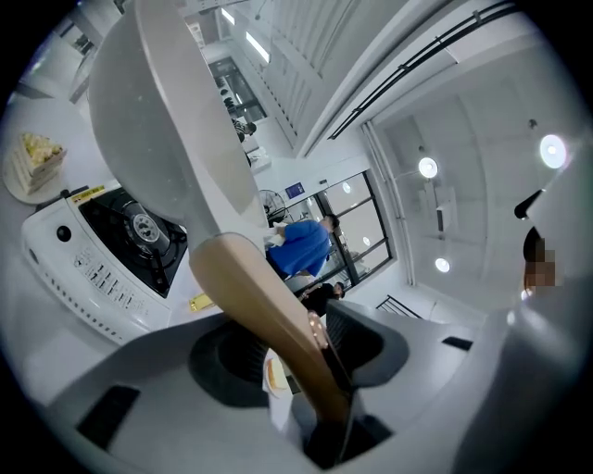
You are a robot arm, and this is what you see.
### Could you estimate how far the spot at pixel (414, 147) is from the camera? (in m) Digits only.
2.762

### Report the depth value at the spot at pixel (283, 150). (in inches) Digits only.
129.6

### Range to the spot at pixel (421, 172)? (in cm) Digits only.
274.8

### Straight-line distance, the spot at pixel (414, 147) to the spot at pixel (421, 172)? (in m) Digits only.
0.757

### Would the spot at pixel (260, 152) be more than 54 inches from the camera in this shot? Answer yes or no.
yes

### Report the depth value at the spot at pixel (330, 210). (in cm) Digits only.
407.2

